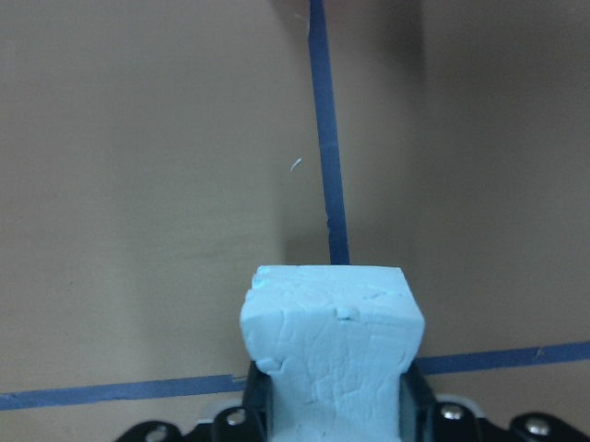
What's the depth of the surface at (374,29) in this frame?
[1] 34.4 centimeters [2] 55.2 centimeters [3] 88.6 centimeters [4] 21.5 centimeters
[4] 21.5 centimeters
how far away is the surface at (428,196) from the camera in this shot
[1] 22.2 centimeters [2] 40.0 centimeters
[1] 22.2 centimeters
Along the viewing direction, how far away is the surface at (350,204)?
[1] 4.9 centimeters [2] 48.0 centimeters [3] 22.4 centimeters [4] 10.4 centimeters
[3] 22.4 centimeters
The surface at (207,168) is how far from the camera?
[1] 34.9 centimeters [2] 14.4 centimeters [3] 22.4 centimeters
[3] 22.4 centimeters
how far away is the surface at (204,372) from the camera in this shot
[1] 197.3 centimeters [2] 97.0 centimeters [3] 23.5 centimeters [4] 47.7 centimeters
[3] 23.5 centimeters
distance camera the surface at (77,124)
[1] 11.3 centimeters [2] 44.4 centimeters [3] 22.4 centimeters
[3] 22.4 centimeters
